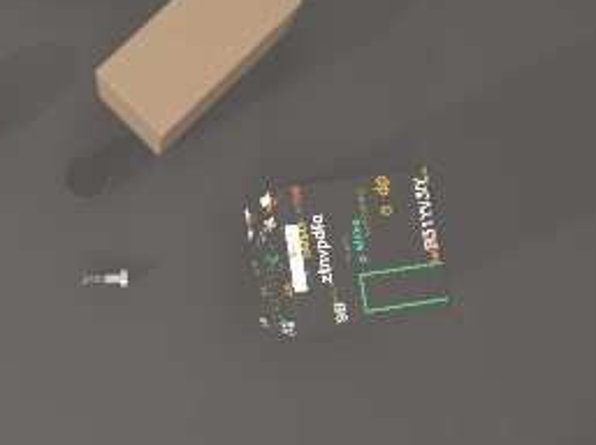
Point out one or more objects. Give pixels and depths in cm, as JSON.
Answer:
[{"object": "box", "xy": [198, 45], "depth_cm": 50.5}]

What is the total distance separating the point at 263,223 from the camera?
50.4 centimetres

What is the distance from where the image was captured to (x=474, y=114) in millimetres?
603

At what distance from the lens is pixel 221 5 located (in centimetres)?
50.9

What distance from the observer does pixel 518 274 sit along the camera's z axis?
599 mm
